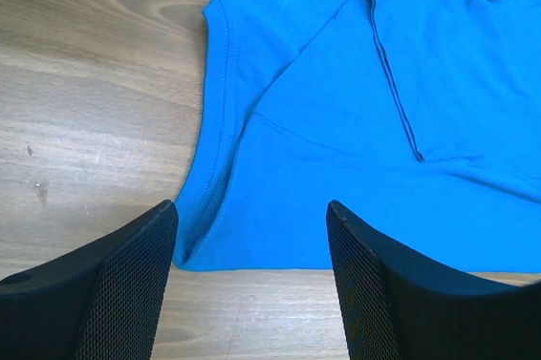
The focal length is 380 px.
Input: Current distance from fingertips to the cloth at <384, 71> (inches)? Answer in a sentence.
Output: From the end effector fingertips to the cloth at <384, 71> it is 8.6 inches.
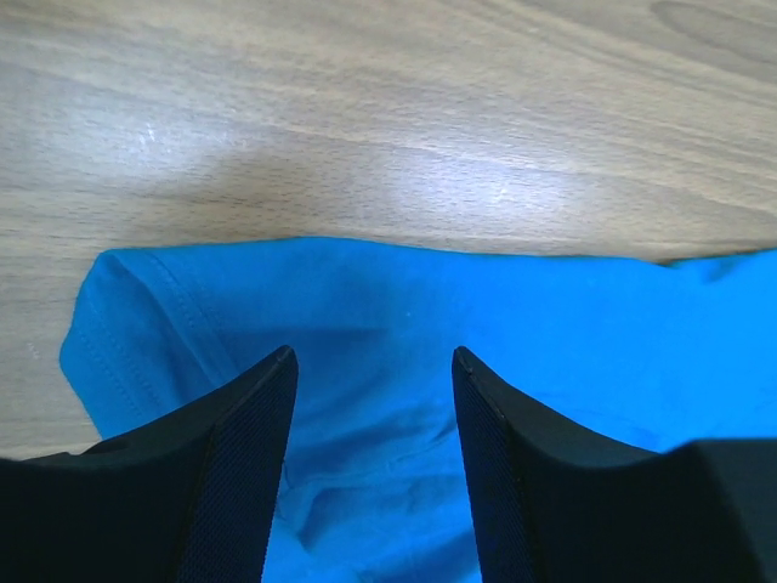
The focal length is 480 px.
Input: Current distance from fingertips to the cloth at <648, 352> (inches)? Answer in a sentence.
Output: From the end effector fingertips to the cloth at <648, 352> it is 5.3 inches.
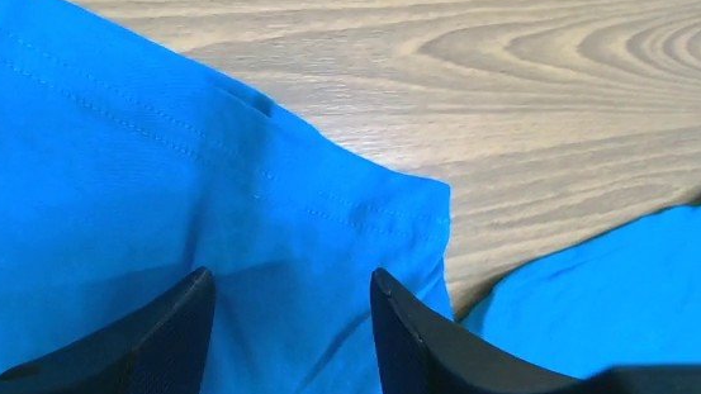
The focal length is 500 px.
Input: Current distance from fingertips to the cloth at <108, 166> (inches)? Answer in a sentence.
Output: From the end effector fingertips to the cloth at <108, 166> it is 2.4 inches.
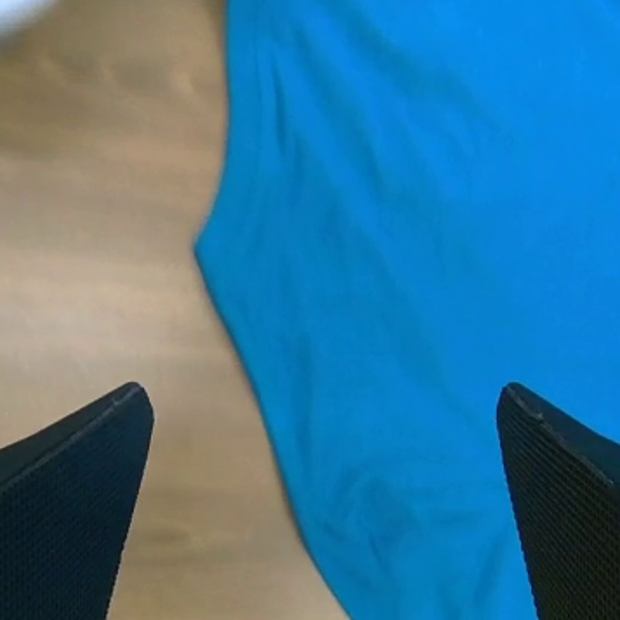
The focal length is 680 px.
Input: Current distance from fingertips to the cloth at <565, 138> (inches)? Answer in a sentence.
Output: From the end effector fingertips to the cloth at <565, 138> it is 11.6 inches.
